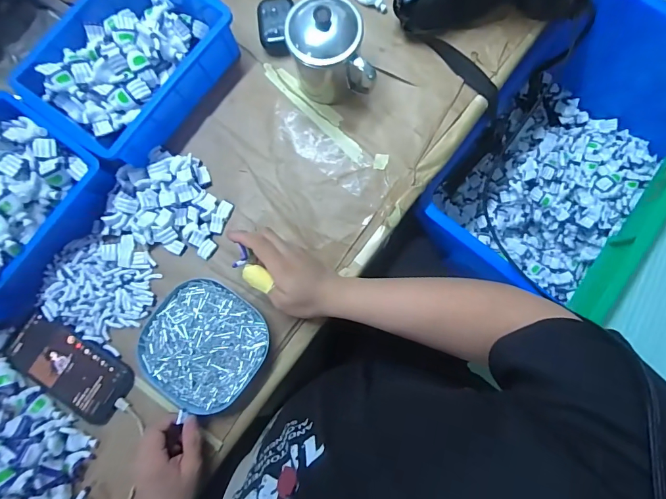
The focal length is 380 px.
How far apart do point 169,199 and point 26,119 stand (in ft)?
0.64

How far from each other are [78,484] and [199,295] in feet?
0.93

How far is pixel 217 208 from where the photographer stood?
0.51m

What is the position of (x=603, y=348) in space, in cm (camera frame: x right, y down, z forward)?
(21.5, 7.9, 29.5)

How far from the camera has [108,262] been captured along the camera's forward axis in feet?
1.65

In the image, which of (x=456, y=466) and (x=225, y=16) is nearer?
(x=456, y=466)

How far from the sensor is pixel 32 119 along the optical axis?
0.48 metres

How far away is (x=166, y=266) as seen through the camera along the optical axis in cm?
51.3

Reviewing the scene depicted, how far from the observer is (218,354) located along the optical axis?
470mm

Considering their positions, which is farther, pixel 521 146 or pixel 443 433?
pixel 521 146

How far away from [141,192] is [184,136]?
0.10 metres

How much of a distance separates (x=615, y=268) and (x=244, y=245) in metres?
0.44

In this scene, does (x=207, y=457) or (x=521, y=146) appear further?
(x=521, y=146)

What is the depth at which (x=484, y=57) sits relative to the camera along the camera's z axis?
51.6 cm

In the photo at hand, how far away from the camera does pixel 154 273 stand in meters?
0.51

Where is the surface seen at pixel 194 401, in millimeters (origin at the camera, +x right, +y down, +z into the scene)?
(-169, 186, 468)

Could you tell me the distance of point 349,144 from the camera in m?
0.51

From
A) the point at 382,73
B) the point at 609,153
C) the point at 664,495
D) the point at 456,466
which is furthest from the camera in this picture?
the point at 609,153

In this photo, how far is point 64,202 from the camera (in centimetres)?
46.1

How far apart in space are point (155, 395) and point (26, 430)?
6.70 inches

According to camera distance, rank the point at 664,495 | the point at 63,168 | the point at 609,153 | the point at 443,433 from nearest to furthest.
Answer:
the point at 664,495 → the point at 443,433 → the point at 63,168 → the point at 609,153

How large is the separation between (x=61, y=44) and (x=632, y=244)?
2.513 feet

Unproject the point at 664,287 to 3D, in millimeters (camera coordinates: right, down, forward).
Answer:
(453, 52, 505)
